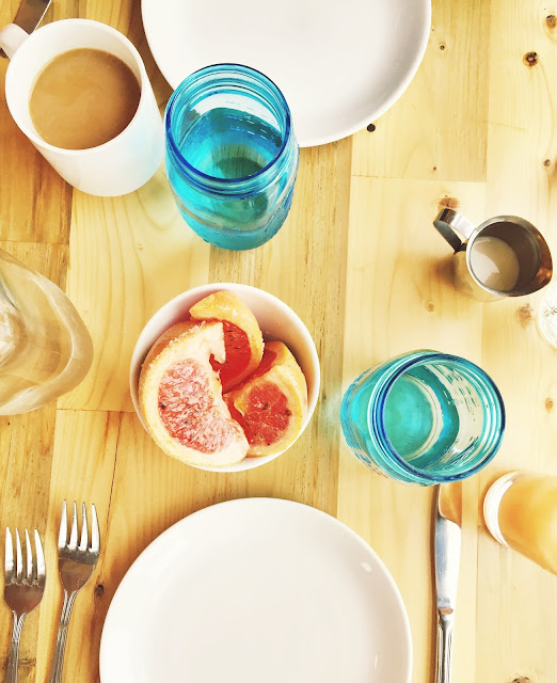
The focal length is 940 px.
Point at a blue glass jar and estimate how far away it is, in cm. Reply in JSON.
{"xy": [231, 156], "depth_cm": 58.1}
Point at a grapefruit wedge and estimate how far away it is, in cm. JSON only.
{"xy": [189, 397], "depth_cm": 53.5}
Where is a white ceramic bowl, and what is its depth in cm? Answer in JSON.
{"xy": [270, 330], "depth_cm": 57.1}
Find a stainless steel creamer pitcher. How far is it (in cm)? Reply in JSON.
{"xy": [496, 255], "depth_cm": 60.3}
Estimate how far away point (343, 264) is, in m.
0.616
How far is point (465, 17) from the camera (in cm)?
62.9
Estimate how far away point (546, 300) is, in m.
0.621
